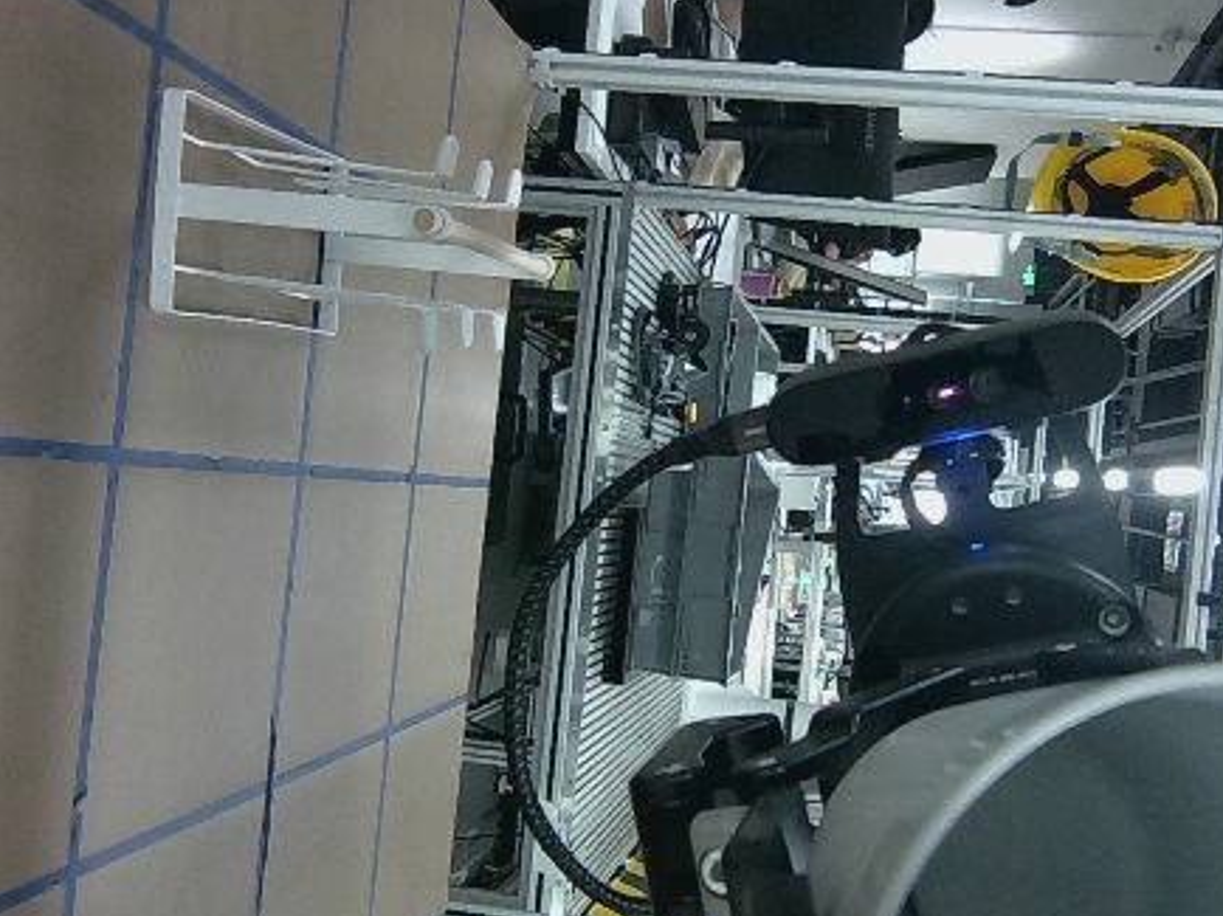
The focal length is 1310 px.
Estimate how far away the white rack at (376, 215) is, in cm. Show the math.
Actual span ≈ 22.7 cm
Edges: (156, 199), (517, 245)
Apparent span = sqrt((517 - 156)^2 + (245 - 199)^2) = 364 px
Depth = focal length * actual span / apparent span = 1310 * 22.7 / 364 = 81.7 cm
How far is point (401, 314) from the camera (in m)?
1.157
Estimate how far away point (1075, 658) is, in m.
0.248
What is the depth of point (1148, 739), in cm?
18.7
